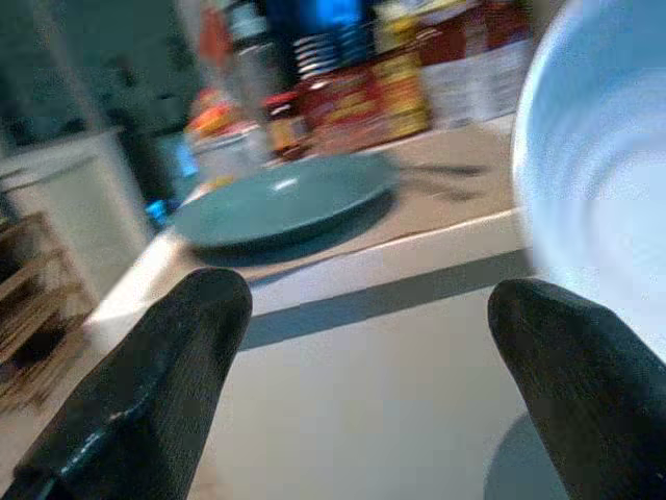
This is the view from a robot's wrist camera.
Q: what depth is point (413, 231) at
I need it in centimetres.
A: 34 cm
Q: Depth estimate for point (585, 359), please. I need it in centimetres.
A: 7 cm
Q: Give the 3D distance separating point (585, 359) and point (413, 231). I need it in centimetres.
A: 27 cm
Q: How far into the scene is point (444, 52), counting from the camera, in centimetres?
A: 60 cm
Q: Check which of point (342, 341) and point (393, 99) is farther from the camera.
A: Point (393, 99)
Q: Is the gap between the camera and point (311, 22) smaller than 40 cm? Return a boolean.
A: False
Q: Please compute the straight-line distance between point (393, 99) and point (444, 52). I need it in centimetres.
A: 9 cm
